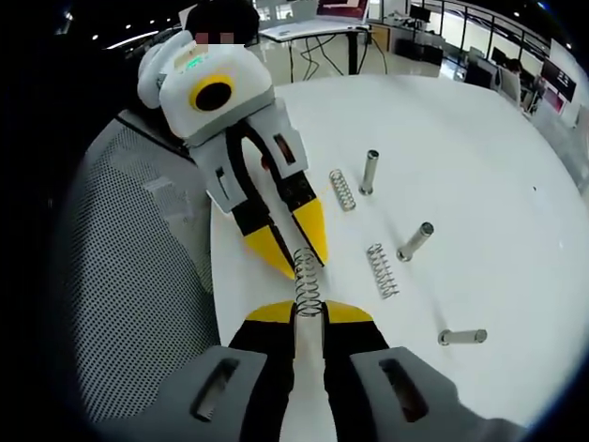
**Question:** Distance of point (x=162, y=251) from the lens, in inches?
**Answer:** 7.0

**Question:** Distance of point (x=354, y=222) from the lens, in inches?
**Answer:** 7.9

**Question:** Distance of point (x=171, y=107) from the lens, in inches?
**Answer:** 3.2

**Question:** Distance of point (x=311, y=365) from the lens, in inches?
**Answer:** 5.4

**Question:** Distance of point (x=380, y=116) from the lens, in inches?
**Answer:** 11.8

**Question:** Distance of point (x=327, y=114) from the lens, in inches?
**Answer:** 12.5

